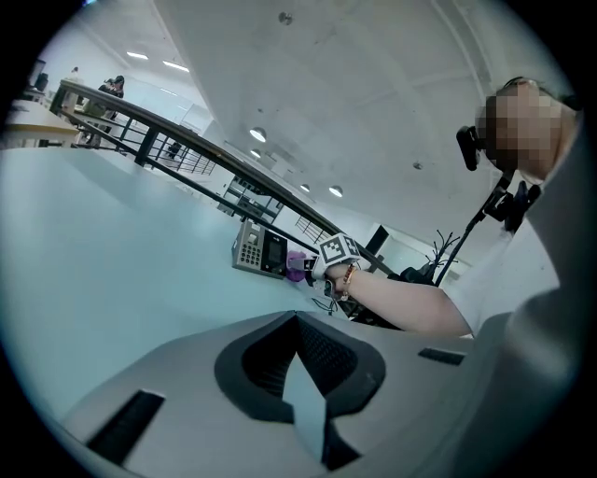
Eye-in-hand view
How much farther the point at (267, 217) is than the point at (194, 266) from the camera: 7.4 meters.
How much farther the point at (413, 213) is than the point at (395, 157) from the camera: 0.7 meters.
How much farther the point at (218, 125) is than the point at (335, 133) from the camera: 1.0 meters.
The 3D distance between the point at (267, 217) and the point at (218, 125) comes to 5.0 meters.
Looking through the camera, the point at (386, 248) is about 5.1 meters away.
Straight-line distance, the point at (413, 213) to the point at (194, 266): 4.8 meters.
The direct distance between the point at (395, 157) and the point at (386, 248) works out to 3.6 meters.
